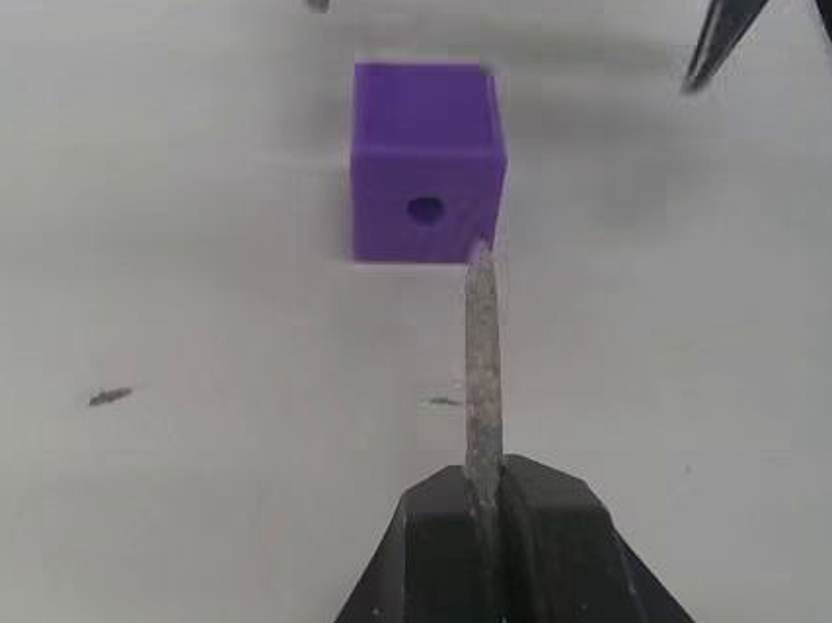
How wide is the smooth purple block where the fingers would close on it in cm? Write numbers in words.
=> three centimetres
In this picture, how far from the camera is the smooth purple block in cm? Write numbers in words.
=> fourteen centimetres
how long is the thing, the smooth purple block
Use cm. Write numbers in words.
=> four centimetres
